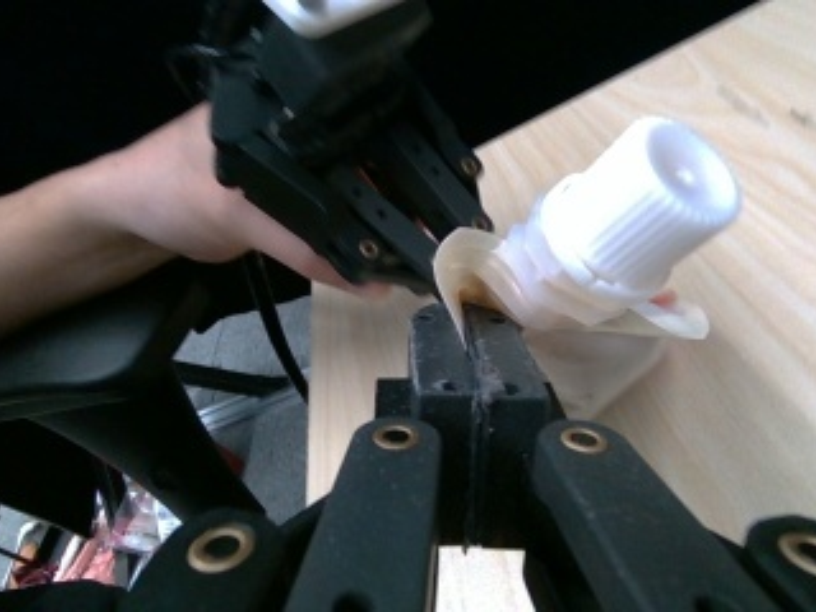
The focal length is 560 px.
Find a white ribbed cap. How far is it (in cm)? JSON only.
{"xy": [631, 212], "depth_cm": 8.4}
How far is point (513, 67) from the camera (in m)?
0.787
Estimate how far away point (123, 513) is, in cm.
110.0
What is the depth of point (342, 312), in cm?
31.5
